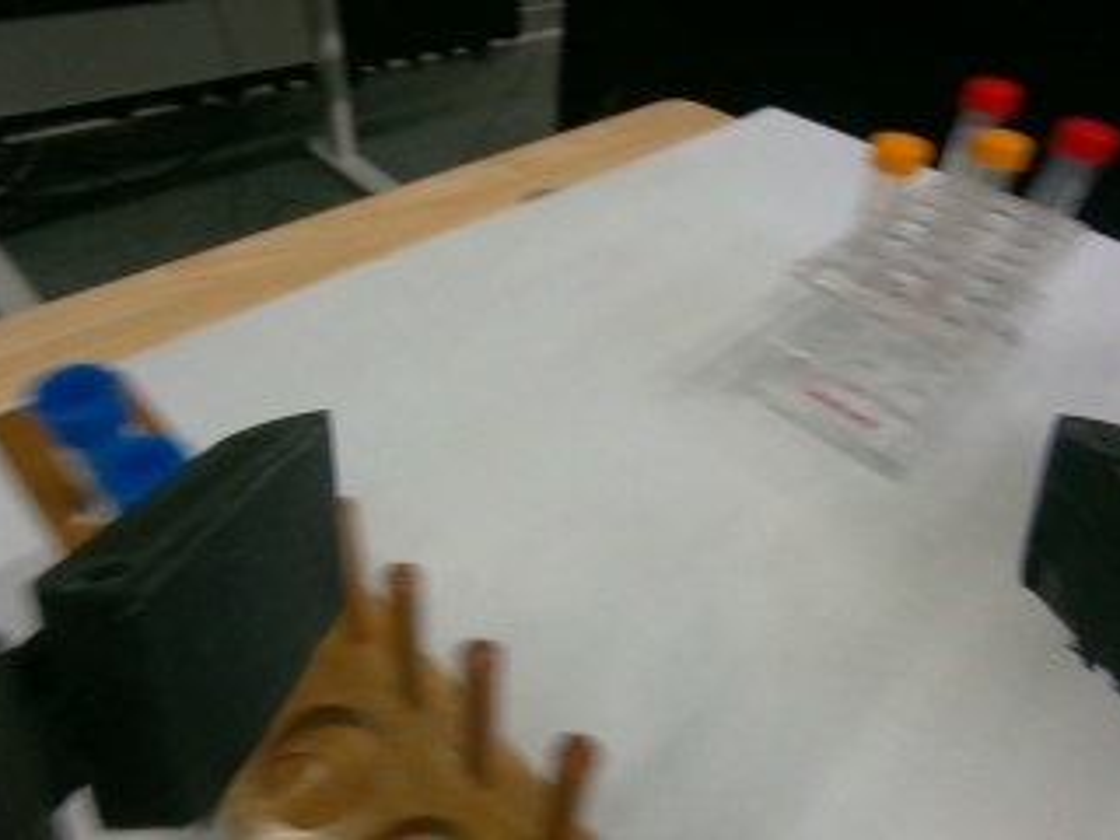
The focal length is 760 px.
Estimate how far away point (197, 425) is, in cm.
31.7
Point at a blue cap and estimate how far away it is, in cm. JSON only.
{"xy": [78, 404], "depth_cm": 15.3}
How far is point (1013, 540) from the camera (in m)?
0.31
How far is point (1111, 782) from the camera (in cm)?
24.1
